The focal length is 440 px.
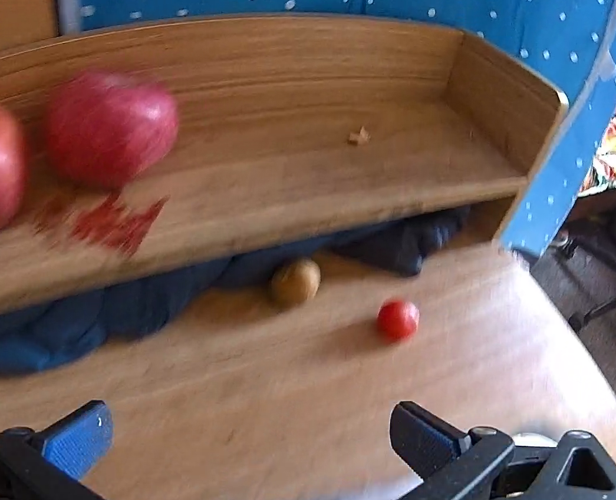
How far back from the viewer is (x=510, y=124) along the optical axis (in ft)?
0.962

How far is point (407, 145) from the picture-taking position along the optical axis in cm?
28.5

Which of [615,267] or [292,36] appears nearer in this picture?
[292,36]

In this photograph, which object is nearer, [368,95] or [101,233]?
[101,233]

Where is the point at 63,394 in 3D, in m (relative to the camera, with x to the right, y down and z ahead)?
(-0.128, 0.075, 0.195)

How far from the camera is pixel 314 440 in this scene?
0.206 meters

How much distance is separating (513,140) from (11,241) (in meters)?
0.328

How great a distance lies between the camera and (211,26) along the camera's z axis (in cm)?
22.4

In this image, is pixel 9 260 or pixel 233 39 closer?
pixel 9 260

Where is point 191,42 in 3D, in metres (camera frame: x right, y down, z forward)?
(-0.062, -0.121, 0.224)

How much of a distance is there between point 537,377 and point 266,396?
181 mm

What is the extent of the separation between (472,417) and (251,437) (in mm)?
128

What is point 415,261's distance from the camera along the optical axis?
0.962ft

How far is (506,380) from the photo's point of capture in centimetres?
25.0

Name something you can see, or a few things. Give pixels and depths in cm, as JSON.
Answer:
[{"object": "grained wooden table", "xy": [306, 392], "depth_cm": 22.5}, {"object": "curved wooden shelf", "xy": [306, 173], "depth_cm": 24.3}]

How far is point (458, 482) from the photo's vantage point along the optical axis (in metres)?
0.072

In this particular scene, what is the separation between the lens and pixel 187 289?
227mm

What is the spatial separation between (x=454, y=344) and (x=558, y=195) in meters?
0.284
